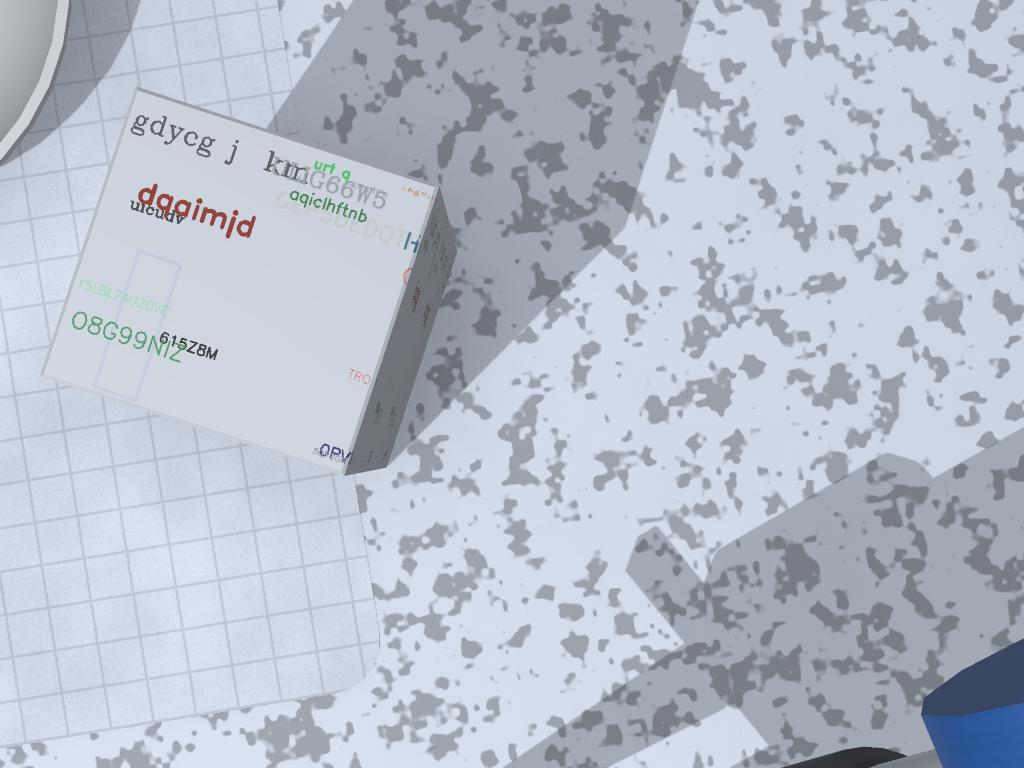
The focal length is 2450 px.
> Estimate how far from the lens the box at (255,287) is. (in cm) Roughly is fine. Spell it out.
fifty-three centimetres
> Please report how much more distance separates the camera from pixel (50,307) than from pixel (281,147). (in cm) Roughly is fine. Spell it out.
eighteen centimetres
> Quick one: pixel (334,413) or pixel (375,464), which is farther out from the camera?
pixel (375,464)
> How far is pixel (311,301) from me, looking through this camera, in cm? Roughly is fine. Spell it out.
fifty-three centimetres
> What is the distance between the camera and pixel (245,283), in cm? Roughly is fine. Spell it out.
fifty-three centimetres
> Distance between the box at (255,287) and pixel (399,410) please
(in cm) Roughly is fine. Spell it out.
fifteen centimetres
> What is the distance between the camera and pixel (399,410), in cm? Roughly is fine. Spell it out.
sixty-eight centimetres
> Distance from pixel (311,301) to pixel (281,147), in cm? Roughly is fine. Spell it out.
three centimetres
